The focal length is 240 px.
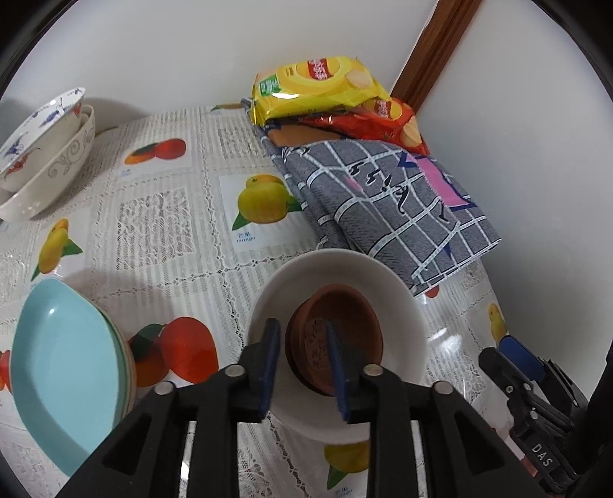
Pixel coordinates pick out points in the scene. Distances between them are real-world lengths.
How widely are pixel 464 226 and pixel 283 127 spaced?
283 mm

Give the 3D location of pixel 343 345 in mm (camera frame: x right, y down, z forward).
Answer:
(17, 33, 94)

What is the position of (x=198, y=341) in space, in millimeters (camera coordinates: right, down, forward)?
(-78, 56, 158)

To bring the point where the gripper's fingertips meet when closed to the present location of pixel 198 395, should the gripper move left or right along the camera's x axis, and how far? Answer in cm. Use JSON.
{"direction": "left", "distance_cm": 3.6}

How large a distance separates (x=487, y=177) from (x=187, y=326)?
0.521 m

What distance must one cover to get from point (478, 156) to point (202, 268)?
1.643ft

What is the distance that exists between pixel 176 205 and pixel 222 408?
0.665 feet

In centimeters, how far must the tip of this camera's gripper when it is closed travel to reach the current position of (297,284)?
2.9

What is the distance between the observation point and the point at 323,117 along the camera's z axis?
0.943ft

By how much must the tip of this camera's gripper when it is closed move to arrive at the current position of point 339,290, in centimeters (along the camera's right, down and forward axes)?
(2.2, -2.0, 0.7)

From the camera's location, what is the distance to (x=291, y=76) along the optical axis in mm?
240

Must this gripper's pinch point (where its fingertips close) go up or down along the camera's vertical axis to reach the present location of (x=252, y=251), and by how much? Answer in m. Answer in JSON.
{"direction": "up", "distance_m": 0.048}

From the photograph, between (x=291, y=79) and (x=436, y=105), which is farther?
(x=436, y=105)

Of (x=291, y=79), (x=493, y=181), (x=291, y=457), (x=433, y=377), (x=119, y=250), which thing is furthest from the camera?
(x=493, y=181)

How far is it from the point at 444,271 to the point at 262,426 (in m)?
0.235

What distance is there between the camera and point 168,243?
185 millimetres

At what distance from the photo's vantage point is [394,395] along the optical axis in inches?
2.50

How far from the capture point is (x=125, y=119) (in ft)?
0.798

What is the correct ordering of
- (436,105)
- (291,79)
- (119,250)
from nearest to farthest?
(119,250)
(291,79)
(436,105)

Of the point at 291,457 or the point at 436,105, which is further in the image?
the point at 436,105

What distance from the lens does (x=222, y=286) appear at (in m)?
0.183

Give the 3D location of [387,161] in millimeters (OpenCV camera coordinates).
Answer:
(100, -123, 245)

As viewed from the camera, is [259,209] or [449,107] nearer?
[259,209]

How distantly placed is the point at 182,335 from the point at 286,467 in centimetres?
13.0

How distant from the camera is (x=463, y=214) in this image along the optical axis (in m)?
0.266

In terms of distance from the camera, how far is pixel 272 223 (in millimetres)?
223

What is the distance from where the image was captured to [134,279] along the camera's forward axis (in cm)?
16.2
